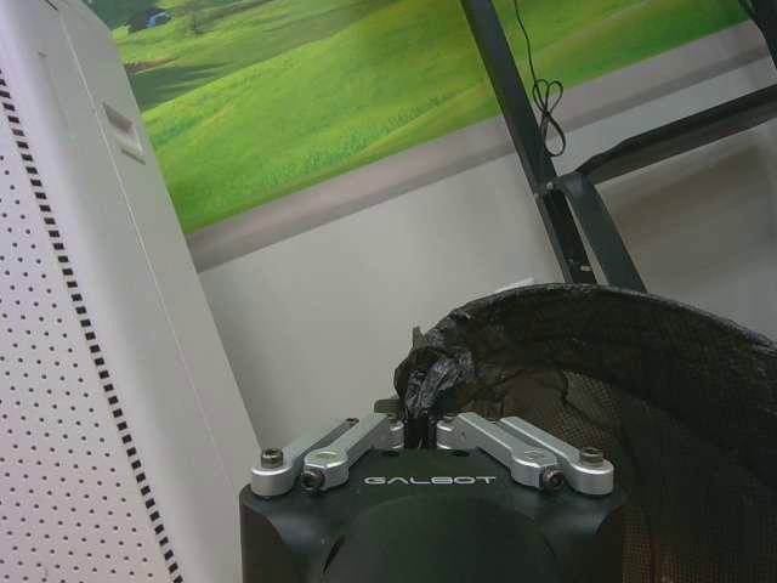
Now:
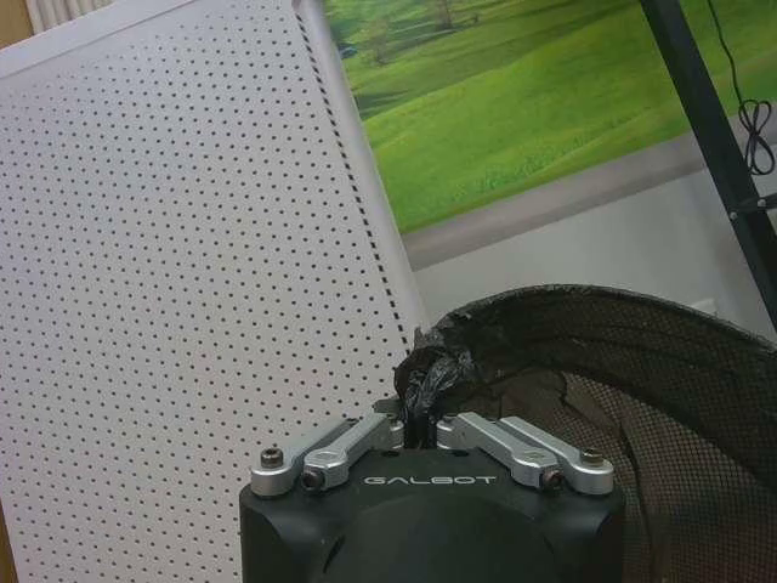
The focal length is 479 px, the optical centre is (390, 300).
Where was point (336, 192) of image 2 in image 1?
[16, 189]
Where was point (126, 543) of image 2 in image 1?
out of view
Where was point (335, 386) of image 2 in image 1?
[22, 402]
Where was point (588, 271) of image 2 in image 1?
[413, 253]
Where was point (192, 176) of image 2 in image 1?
out of view
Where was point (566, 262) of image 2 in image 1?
[391, 244]
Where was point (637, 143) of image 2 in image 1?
[462, 121]
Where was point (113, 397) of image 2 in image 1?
out of view
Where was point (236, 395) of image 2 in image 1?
out of view
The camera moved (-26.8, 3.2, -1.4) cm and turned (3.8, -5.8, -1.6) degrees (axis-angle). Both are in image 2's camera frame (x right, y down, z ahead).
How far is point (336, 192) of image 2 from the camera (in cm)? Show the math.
Same point in image 1: (16, 189)
Lens distortion: small
Corrected for the turn = (16, 189) rotated by (-3.8, 5.8, 1.6) degrees = (95, 220)
Shift in x = 95 - 336 = -241 px
Pixels from centre = 95 - 390 = -295 px
Depth = (focal length · move right - pixels from centre · move ahead) / shift = (479 · (-26.8) - (-295) · (-1.4)) / (-241) = (-12837.2 - 413) / (-241) = -13250.2 / (-241) = 55.0 cm
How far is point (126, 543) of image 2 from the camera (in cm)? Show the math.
Same point in image 1: out of view, so can't triangulate
Estimated depth ≈ 53.7 cm
